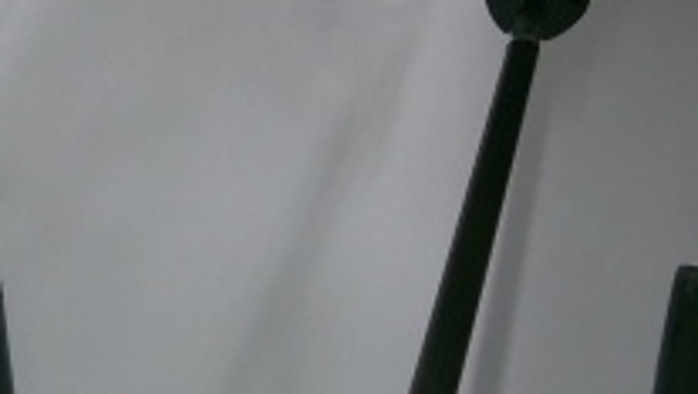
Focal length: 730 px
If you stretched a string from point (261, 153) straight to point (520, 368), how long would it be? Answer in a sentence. The direct distance between point (261, 153) and point (520, 368) works out to 99 mm.
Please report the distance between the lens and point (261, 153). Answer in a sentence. The camera sees point (261, 153) at a depth of 230 mm.
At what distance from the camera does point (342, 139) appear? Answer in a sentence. As far as I can tell, point (342, 139) is 235 mm from the camera.
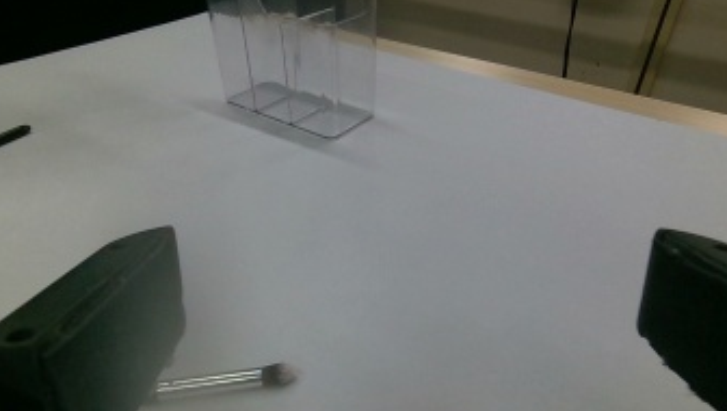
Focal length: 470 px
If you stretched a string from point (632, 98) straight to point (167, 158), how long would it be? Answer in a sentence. The direct distance between point (632, 98) and point (167, 158) works out to 437 mm.
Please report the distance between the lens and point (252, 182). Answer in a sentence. The camera sees point (252, 182) at a depth of 315 mm.
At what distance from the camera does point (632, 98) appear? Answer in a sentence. As far as I can tell, point (632, 98) is 468 mm from the camera.
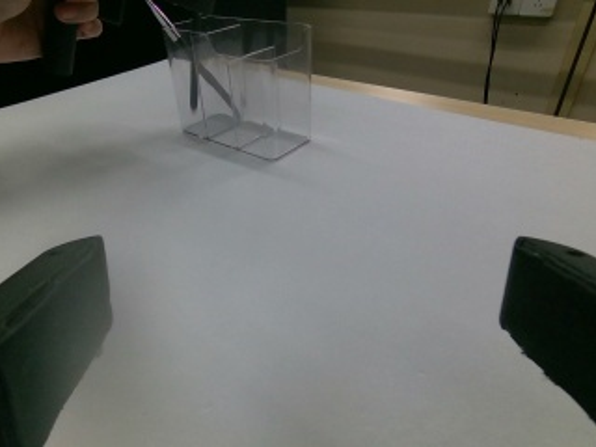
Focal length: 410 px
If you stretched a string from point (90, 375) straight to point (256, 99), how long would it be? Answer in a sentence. The direct distance between point (90, 375) and point (256, 99) works out to 232 mm.
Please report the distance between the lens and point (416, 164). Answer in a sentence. The camera sees point (416, 164) at a depth of 340 mm.
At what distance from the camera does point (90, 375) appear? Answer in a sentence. As far as I can tell, point (90, 375) is 181 mm from the camera.
